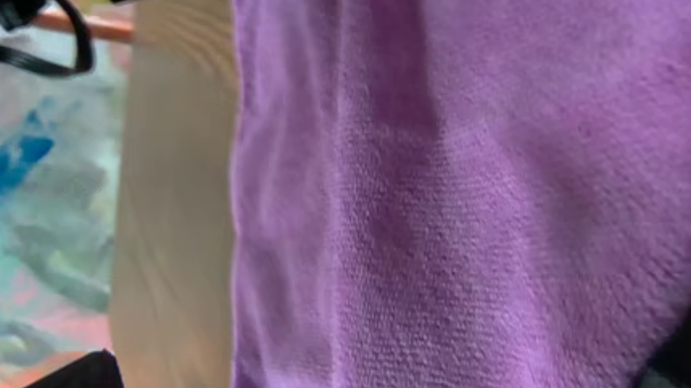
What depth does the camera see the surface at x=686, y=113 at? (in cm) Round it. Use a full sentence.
Seen from the camera, the surface at x=686, y=113 lies at a depth of 9 cm.
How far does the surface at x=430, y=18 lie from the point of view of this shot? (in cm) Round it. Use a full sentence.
The surface at x=430, y=18 sits 15 cm from the camera.
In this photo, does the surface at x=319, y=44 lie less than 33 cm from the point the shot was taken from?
yes
